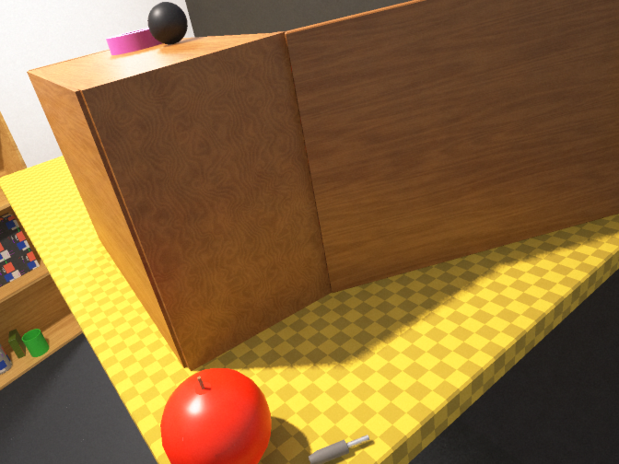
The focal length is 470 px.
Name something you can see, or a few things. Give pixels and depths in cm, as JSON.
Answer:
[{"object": "ball", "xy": [168, 23], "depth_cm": 48.8}, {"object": "plug", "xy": [335, 450], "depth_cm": 33.9}]

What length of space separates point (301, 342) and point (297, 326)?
25 millimetres

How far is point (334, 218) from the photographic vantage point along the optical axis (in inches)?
18.60

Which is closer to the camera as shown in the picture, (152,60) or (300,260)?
(152,60)

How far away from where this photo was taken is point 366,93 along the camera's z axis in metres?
0.425

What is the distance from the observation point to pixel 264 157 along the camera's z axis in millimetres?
417

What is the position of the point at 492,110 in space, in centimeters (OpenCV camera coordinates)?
(17.2, -11.5, 46.2)

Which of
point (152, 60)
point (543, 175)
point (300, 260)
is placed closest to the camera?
point (152, 60)

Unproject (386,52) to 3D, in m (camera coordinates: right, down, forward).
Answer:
(0.065, -0.155, 0.413)

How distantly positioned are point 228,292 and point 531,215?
0.334m

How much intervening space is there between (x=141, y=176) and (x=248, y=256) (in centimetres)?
12.8

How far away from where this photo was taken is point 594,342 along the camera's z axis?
0.821 m

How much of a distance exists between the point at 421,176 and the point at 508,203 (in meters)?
0.109

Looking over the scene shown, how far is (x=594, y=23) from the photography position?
0.450 meters

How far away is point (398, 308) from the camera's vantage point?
0.477 metres

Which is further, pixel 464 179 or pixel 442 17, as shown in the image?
pixel 464 179

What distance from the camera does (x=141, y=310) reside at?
0.545 m

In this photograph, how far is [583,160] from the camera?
0.514m
